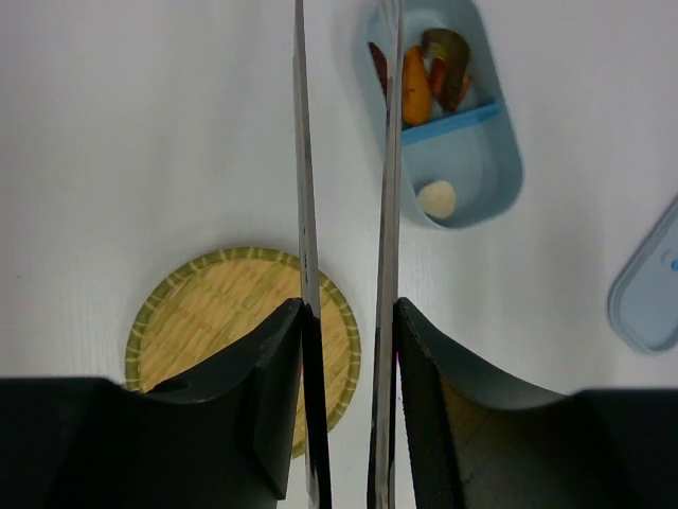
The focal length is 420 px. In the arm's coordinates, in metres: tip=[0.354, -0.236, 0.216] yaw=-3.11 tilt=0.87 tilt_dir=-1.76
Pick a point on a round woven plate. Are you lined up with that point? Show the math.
Round woven plate: at (222, 294)
Spot straight below the gripper: (292, 273)
Offset right in the image ≈ -0.054 m
Offset up in the image ≈ -0.016 m
Image right, in the arm's axes = (cos(yaw), sin(yaw)) = (cos(-3.11), sin(-3.11)) = (-1.000, -0.032)
Image up, in the arm's axes = (-sin(yaw), cos(yaw)) = (0.032, -1.000)
Move = offset right × image right + offset up × image up = -0.054 × (-1.000, -0.032) + (-0.016) × (0.032, -1.000) = (0.053, 0.018) m
Target = tip + move = (0.354, -0.236) + (0.053, 0.018) = (0.407, -0.218) m
Length of the move = √(0.053² + 0.018²) = 0.056 m
Lined up (within 0.02 m)? 0.056 ≥ 0.02, so no
